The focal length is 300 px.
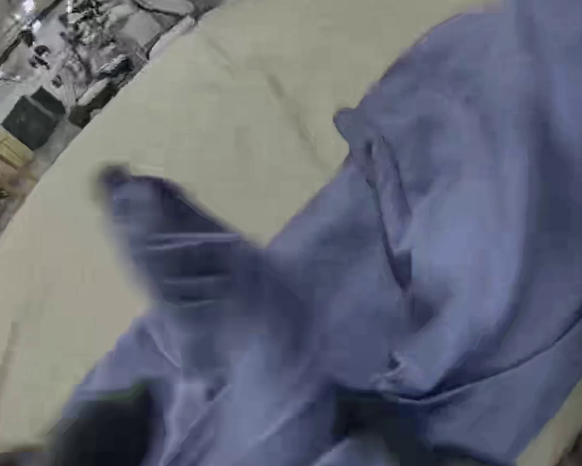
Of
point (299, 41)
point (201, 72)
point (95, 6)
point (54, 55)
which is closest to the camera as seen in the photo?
point (299, 41)

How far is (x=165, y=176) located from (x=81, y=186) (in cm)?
27.3

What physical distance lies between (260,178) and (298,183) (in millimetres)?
33

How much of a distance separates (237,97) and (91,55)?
503.2 centimetres

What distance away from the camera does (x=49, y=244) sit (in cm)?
36.2

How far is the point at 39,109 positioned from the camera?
5.17m

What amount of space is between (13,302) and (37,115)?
319.08 inches

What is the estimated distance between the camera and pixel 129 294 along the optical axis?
0.20 m

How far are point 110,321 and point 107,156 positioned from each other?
35.1 cm

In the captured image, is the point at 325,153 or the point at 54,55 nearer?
the point at 325,153

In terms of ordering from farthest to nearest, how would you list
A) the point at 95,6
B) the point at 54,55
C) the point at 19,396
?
the point at 54,55 → the point at 95,6 → the point at 19,396

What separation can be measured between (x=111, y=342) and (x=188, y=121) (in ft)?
0.86

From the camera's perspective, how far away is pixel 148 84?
1.966 ft

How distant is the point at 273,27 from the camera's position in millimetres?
400

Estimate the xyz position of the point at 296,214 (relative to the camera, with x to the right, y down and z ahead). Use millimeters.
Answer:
(3, -11, 178)

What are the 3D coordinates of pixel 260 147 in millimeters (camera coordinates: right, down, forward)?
(-23, -69, 233)

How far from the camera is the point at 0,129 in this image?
15.039 feet

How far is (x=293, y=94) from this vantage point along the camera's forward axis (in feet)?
0.84

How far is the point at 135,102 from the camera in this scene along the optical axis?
1.831ft

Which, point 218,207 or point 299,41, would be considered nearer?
point 218,207

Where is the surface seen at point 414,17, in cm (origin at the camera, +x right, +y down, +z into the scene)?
(14.3, -22.7, 25.5)

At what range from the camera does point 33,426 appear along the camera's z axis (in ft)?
0.53

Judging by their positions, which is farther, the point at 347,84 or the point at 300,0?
the point at 300,0
